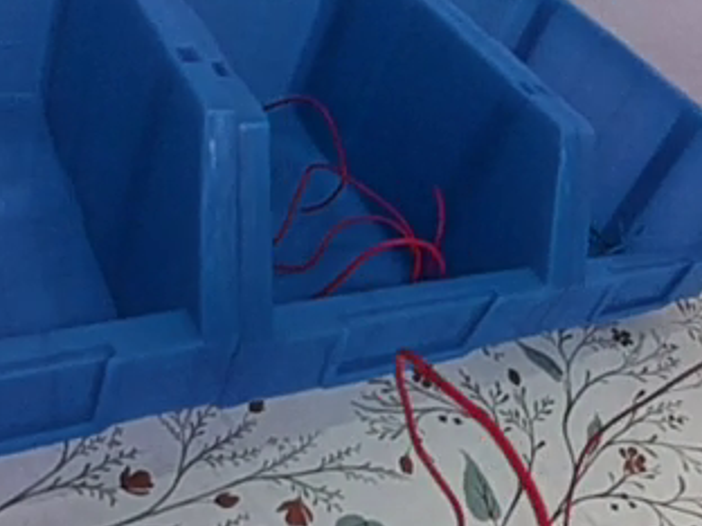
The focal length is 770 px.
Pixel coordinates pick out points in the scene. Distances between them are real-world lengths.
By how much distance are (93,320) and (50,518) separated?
0.083 m

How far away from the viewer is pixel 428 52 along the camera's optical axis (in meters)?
0.356

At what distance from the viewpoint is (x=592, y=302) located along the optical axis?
13.48 inches

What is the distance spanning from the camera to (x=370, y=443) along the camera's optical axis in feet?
0.946

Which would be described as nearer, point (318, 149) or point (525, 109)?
point (525, 109)

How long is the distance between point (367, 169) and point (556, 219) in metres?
0.128

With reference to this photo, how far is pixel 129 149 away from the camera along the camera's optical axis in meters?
0.260

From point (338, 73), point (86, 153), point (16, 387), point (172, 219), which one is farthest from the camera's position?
point (338, 73)

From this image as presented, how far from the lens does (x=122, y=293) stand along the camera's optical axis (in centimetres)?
27.7

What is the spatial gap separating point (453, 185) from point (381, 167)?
5.4 cm

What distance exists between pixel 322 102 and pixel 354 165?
0.153 ft

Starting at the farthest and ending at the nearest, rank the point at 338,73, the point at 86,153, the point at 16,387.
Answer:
the point at 338,73 > the point at 86,153 > the point at 16,387

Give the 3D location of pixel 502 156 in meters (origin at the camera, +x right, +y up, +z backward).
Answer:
(0.064, 0.046, -0.322)

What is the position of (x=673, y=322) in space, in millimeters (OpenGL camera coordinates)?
(194, -35, -432)

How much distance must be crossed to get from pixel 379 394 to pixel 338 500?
0.191ft

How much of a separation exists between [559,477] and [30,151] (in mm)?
281

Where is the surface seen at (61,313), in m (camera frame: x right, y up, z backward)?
(-0.110, -0.018, -0.279)

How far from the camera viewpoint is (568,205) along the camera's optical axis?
0.999ft

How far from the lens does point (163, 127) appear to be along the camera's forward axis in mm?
232

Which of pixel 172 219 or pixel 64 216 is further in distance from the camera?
pixel 64 216

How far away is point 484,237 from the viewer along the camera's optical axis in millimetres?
335

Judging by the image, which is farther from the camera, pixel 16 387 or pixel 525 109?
pixel 525 109

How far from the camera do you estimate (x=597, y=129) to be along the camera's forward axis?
456 millimetres
